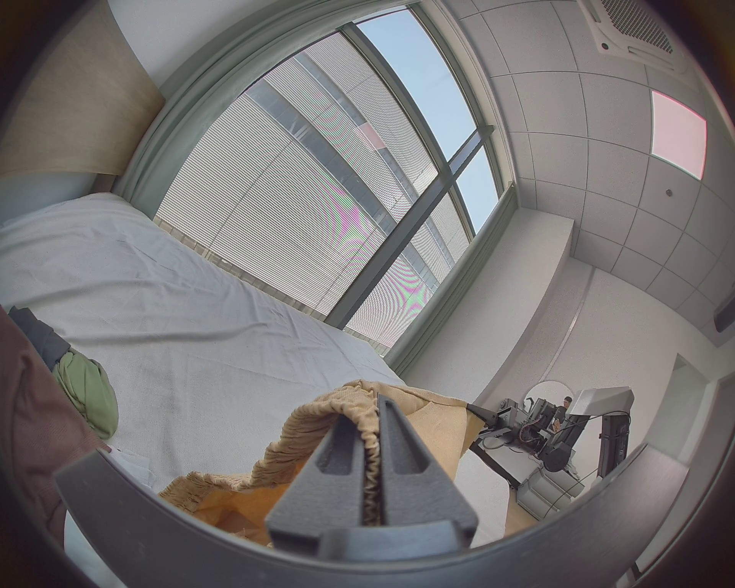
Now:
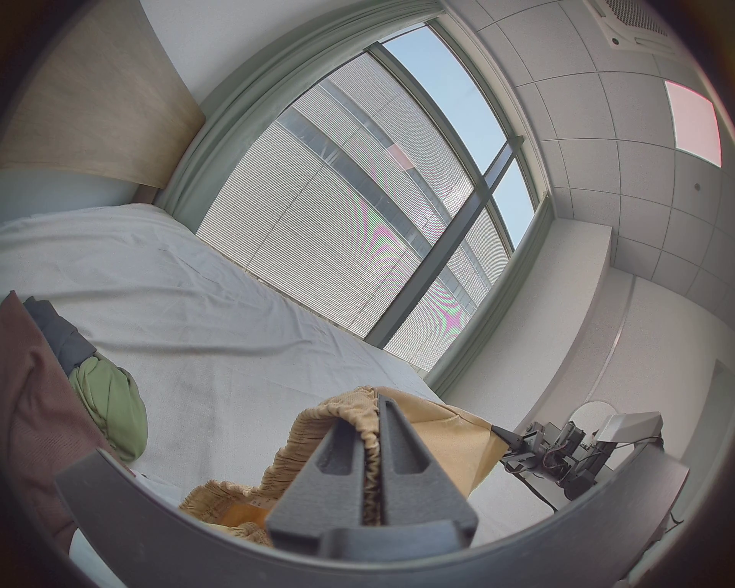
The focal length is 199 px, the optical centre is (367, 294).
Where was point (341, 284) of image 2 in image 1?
[303, 263]
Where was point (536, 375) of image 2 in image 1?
[494, 356]
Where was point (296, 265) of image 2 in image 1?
[258, 244]
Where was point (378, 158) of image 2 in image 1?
[349, 135]
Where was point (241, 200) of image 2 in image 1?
[202, 178]
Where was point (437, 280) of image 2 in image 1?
[400, 259]
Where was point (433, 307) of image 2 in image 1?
[397, 287]
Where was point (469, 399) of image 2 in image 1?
[427, 376]
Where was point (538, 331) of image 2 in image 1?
[498, 315]
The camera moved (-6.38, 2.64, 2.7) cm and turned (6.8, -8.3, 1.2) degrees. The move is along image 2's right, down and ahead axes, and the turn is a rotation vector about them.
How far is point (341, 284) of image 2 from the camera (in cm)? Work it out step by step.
In image 1: (303, 263)
Lens distortion: small
With the camera's turn undone = (303, 263) rotated by (-6.8, 8.3, -1.2) degrees = (334, 289)
Parallax in x = 334 - 341 = -7 px, too small to triangulate
Depth ≈ 129.7 cm
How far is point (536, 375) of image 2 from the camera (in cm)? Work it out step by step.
In image 1: (494, 356)
Lens distortion: too large to triangulate
Depth ≈ 138.9 cm
